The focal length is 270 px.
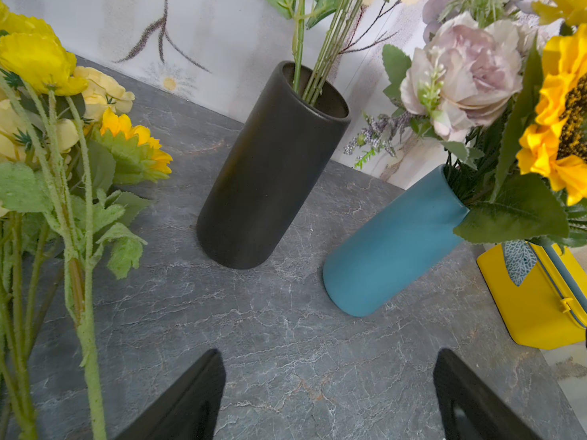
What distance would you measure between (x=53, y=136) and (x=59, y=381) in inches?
6.90

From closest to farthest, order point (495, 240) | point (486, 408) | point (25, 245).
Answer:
1. point (486, 408)
2. point (495, 240)
3. point (25, 245)

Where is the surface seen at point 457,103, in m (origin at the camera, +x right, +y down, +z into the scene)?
(0.084, -0.056, 0.126)

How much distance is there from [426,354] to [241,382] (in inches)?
11.19

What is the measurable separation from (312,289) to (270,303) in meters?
0.066

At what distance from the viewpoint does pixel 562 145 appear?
0.115 meters

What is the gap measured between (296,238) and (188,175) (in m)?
0.168

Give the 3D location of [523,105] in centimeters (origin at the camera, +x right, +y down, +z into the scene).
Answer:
(12.1, -5.7, 12.5)

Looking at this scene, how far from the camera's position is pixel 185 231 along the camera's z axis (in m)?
0.331

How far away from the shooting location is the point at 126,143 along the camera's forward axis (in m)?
0.295

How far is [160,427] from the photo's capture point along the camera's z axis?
0.221 feet

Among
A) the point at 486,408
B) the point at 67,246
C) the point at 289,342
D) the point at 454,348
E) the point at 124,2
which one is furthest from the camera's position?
the point at 454,348

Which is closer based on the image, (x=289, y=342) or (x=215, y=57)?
(x=289, y=342)

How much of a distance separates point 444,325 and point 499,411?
1.513 ft

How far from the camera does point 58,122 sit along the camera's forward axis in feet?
0.818

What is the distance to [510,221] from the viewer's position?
172 mm

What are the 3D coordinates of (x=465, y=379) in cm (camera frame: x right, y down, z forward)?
(4.9, 4.3, 7.2)

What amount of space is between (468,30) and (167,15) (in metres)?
0.431

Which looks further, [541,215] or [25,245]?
[25,245]

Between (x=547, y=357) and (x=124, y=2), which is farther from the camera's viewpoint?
(x=547, y=357)

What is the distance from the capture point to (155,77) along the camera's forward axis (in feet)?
1.513

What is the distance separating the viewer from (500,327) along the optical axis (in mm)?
524

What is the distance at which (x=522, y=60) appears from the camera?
11.8 centimetres
